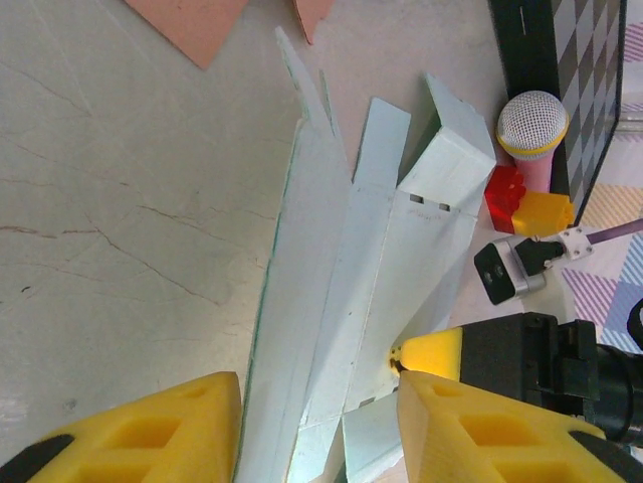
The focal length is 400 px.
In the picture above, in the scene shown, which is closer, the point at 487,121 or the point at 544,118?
the point at 544,118

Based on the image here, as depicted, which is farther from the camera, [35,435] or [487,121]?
[487,121]

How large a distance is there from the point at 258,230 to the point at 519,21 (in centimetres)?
25.0

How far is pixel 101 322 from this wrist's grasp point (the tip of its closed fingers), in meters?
0.087

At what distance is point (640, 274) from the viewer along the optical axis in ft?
2.234

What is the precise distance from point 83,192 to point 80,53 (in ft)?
0.133

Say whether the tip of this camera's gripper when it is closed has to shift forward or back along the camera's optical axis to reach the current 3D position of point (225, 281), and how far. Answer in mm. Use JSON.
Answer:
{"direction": "forward", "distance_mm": 77}

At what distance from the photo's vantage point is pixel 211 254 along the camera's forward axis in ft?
0.530

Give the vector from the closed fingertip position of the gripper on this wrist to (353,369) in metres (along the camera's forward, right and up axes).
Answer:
(0.163, 0.023, -0.047)

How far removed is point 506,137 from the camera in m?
0.319

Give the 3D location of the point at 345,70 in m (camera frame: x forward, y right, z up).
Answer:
(0.192, 0.014, 0.084)

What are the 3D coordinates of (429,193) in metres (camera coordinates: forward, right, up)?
(0.268, 0.077, 0.033)

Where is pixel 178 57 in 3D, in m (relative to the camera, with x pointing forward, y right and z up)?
(0.134, -0.047, 0.063)

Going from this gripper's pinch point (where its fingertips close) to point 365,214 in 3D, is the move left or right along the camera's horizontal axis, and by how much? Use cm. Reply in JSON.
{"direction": "right", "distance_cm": 2.8}

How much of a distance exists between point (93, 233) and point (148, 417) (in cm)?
7.9

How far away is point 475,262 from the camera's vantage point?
1.005ft

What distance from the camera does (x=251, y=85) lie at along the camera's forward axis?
0.157 m

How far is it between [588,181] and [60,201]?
543 mm

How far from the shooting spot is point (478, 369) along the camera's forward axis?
21.1 cm

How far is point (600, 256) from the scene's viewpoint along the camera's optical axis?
0.724 m

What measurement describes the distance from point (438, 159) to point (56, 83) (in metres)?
0.203

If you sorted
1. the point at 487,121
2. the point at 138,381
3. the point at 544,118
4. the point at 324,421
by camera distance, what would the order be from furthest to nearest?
the point at 487,121, the point at 544,118, the point at 324,421, the point at 138,381

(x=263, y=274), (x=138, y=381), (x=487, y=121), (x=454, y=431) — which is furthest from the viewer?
(x=487, y=121)

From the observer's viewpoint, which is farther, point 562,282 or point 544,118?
point 544,118

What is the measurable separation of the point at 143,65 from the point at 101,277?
2.79 inches

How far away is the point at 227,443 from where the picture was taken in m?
0.077

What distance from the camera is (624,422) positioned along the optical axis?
22.1 cm
